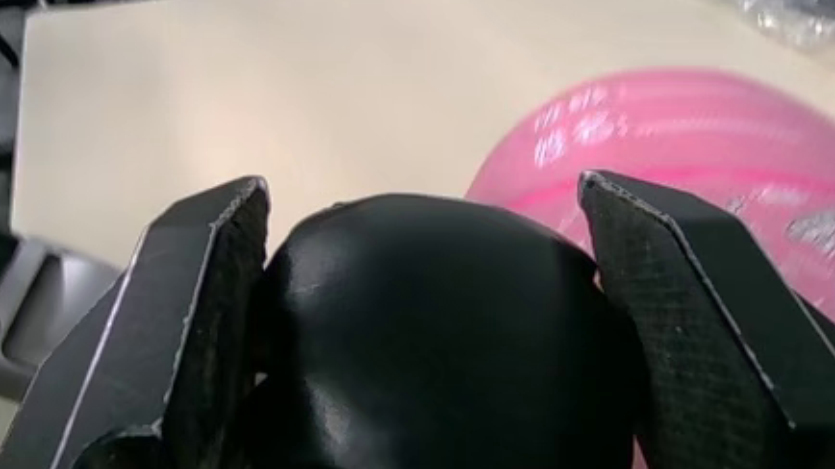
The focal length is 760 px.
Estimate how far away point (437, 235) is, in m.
0.09
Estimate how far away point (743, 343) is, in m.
0.06
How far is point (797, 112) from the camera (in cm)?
26.3
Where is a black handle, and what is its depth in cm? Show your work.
Position in the image: (437, 370)
Opposite edges: (268, 377), (644, 395)
Size in pixels = sqrt((644 - 268)^2 + (395 - 377)^2) = 376 px
Real size ≈ 3.9 cm
Distance from the camera = focal length * real size / size in pixels = 760 * 3.9 / 376 = 7.9 cm
